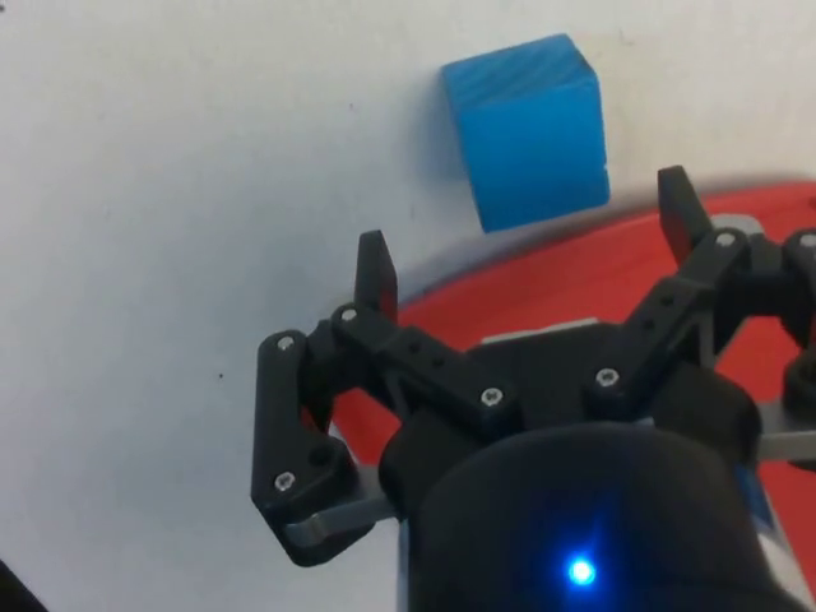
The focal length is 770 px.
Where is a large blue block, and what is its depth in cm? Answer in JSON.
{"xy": [525, 101], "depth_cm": 26.1}
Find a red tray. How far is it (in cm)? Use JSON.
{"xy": [556, 283], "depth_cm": 35.6}
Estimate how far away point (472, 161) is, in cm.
27.3
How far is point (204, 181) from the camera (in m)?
0.327
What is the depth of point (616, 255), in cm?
34.6
